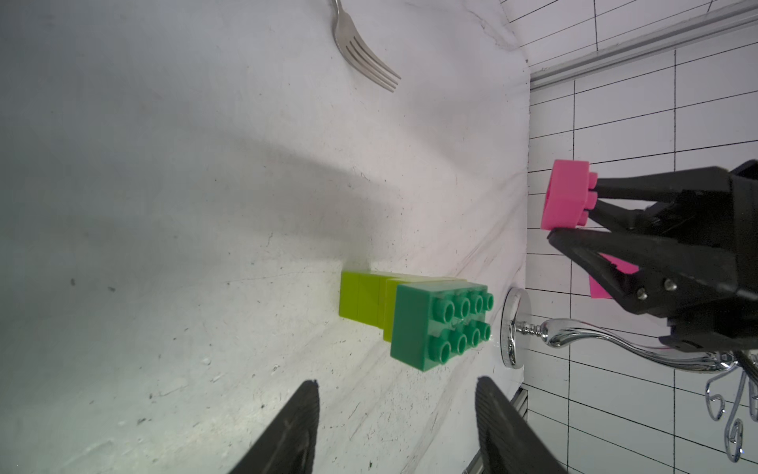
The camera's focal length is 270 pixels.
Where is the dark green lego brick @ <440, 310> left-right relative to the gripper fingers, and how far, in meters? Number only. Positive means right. +0.021
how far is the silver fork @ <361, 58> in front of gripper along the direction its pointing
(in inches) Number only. 6.9
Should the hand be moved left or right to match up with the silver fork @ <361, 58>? left
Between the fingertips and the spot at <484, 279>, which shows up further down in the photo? the fingertips
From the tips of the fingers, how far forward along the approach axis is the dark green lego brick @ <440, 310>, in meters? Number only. 0.029
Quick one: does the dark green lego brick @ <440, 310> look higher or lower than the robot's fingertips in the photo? higher
